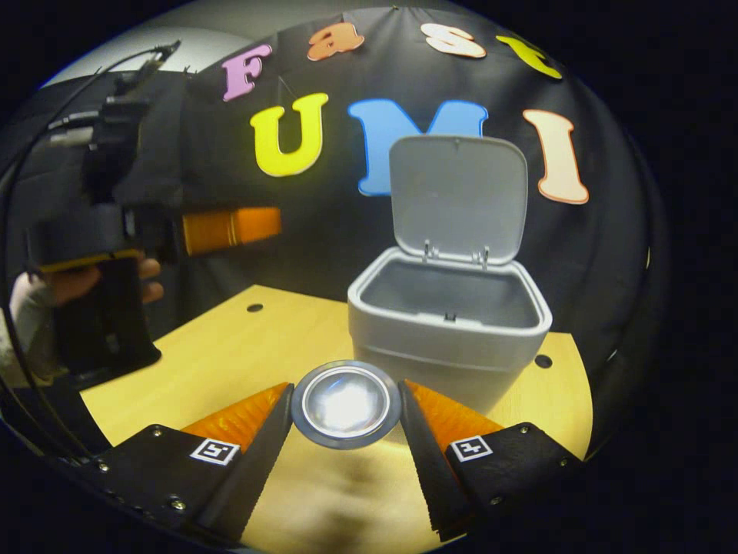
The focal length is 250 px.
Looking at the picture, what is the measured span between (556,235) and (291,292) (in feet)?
2.391

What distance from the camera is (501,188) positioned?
0.836 ft

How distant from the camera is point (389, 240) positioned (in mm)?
560

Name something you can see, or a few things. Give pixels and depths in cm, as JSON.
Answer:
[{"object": "wooden desk", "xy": [228, 361], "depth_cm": 41.1}, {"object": "grey desktop bin", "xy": [447, 327], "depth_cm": 16.4}, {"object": "pop can", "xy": [346, 405], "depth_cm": 11.2}]

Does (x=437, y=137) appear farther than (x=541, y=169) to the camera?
No

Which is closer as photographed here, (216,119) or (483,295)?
(483,295)

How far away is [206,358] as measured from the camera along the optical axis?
0.411 metres

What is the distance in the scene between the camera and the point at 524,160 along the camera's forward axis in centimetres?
22.6

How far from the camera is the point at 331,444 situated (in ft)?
0.313

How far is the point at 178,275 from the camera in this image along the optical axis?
0.691 m

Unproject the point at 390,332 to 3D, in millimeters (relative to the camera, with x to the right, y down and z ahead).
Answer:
(17, 47, 182)

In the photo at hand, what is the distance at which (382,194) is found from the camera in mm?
521

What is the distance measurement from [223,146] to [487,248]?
78.7 centimetres

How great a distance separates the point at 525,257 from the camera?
48.1 centimetres

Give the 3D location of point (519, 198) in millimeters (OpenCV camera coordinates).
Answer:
(191, -111, 253)

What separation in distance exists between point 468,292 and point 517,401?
10.68 inches

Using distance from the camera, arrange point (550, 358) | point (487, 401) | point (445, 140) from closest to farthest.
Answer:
1. point (487, 401)
2. point (445, 140)
3. point (550, 358)

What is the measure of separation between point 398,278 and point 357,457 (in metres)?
0.297
